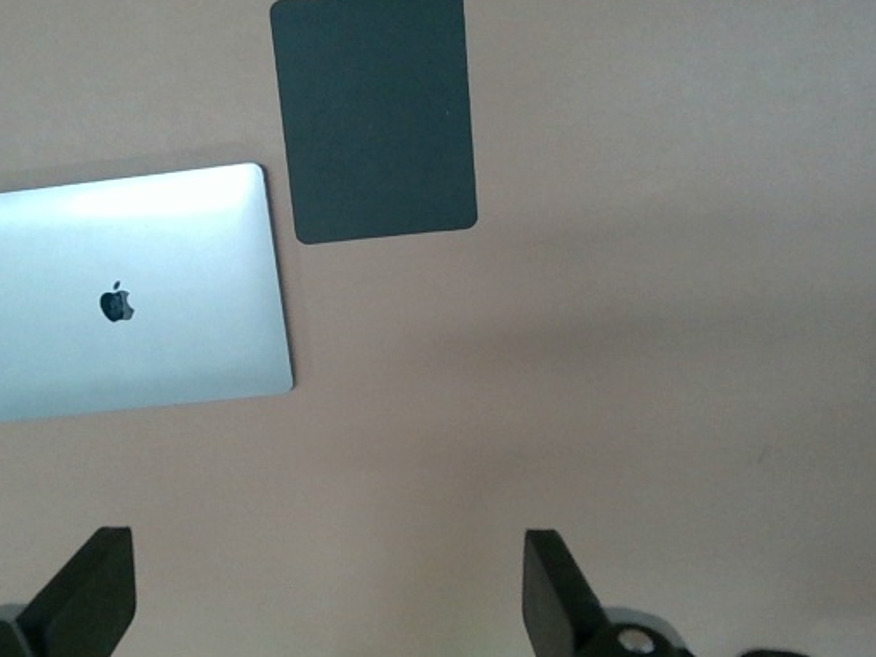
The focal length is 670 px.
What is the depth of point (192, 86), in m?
0.570
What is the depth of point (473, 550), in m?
0.662
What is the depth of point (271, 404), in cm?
63.0
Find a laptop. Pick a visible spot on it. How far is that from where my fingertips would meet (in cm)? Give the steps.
Where the fingertips would meet: pixel (328, 564), depth ≈ 16.4 cm
Laptop: pixel (127, 293), depth ≈ 60.2 cm
Forward = object depth - fingertip depth = 60.2 - 16.4 = 43.8 cm
Right of the fingertips ≈ -21.0 cm
Down from the fingertips ≈ -8.1 cm
Distance = sqrt(forward^2 + right^2 + down^2) = sqrt(43.8^2 + (-21.0)^2 + (-8.1)^2) = 49.2 cm
